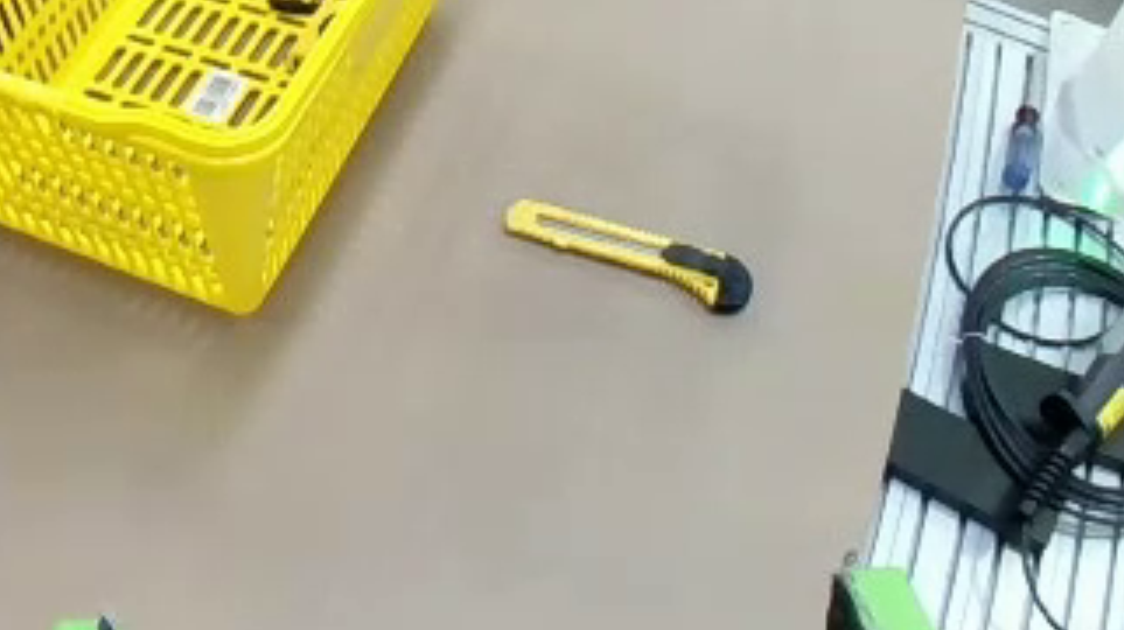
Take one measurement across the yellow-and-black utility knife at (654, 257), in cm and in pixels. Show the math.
Physical size ~ 14.6 cm
Opposite edges: (513, 204), (752, 295)
Size in the image = sqrt((752 - 513)**2 + (295 - 204)**2) = 256 px
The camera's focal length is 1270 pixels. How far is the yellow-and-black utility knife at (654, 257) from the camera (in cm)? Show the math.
Depth = focal length * physical size / size in the image = 1270 * 14.6 / 256 = 72.4 cm
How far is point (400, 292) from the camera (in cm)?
69.4
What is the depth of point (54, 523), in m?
0.61
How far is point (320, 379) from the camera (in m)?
0.66
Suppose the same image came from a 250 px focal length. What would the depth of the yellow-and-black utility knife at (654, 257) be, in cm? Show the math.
Depth = focal length * physical size / size in the image = 250 * 14.6 / 256 = 14.3 cm
